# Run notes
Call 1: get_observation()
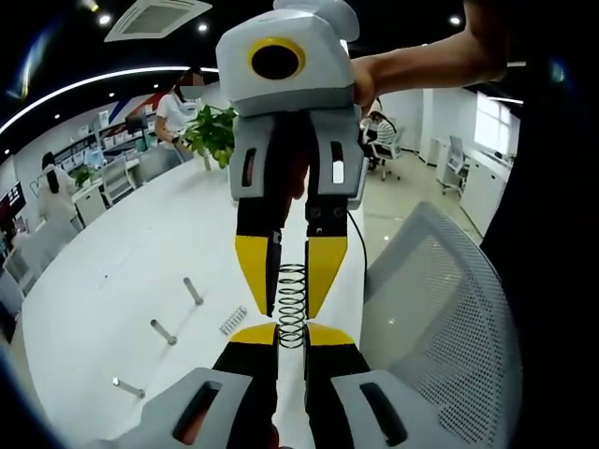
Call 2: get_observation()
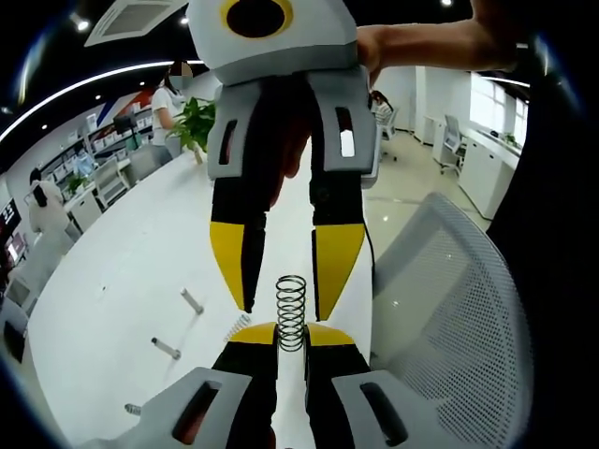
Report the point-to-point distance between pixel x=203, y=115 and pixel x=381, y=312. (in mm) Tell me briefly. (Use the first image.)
roughly 862 mm
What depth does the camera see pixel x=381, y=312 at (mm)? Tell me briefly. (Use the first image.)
It's 275 mm away.
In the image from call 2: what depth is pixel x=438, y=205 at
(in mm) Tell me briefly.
Depth: 203 mm.
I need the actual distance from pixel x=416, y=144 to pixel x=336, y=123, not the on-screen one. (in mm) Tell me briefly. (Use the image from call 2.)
roughly 4940 mm
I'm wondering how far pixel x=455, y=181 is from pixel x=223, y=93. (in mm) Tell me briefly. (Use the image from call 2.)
~3281 mm
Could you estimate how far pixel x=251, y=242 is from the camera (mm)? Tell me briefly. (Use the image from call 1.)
Roughly 106 mm from the viewpoint.
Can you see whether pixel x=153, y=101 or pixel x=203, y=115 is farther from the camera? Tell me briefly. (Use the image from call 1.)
Pixel x=153, y=101 lies farther out.
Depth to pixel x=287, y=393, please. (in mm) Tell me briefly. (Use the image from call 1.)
I'd estimate 179 mm.
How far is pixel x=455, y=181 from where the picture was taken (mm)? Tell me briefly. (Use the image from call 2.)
Approximately 2176 mm.
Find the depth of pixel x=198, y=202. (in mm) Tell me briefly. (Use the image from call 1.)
Depth: 609 mm.
